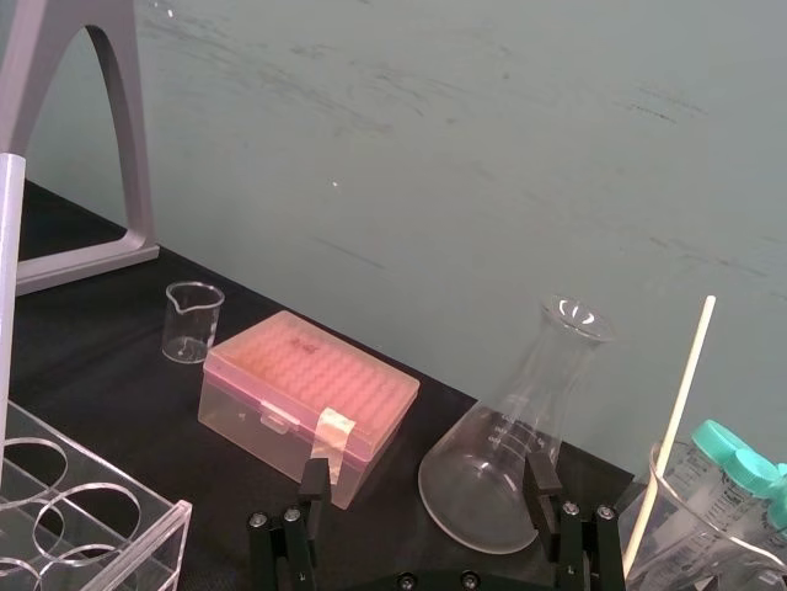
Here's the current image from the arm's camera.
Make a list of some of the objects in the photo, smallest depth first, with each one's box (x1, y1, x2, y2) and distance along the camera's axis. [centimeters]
1. pink pipette tip box: [199, 312, 419, 509]; 27.7 cm
2. glass erlenmeyer flask: [418, 297, 612, 554]; 29.0 cm
3. grey plastic stand: [0, 0, 159, 294]; 29.2 cm
4. small glass beaker: [162, 282, 224, 363]; 32.8 cm

